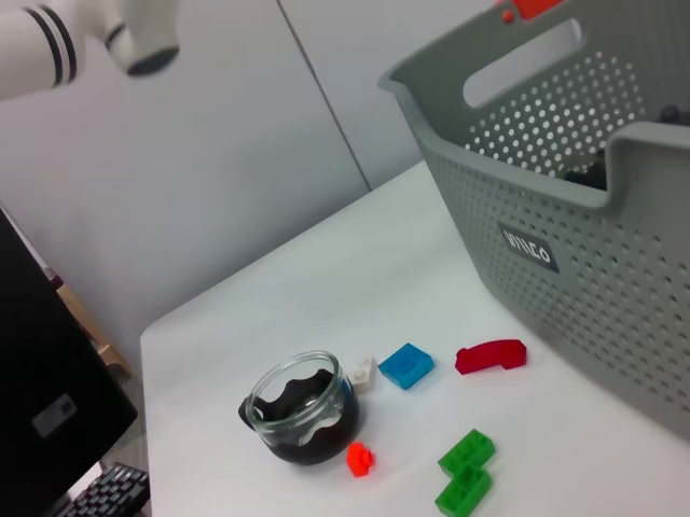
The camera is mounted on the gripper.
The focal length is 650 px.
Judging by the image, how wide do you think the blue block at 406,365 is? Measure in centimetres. 3.4 cm.
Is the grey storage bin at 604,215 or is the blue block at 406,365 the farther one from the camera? The blue block.
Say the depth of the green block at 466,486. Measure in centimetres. 38.2 cm.
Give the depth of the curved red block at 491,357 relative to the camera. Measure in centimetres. 46.4 cm.
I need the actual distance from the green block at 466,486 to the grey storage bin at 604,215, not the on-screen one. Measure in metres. 0.185 m.
